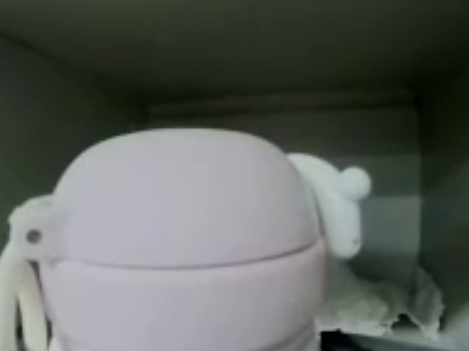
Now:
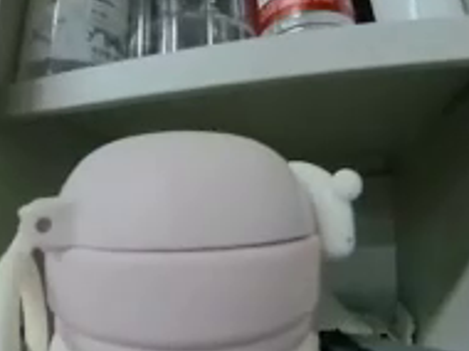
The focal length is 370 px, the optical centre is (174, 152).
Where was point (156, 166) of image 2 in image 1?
moved
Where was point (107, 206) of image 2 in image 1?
moved
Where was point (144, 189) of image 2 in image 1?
moved
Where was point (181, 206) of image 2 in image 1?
moved
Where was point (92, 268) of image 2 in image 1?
moved
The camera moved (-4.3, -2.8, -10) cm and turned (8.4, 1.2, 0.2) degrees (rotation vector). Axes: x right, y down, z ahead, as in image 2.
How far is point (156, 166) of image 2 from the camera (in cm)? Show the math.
Same point in image 1: it moved, so can't triangulate
Depth by eye: about 6.7 cm
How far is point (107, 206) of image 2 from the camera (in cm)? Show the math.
Same point in image 1: it moved, so can't triangulate
Depth by eye: about 6.7 cm
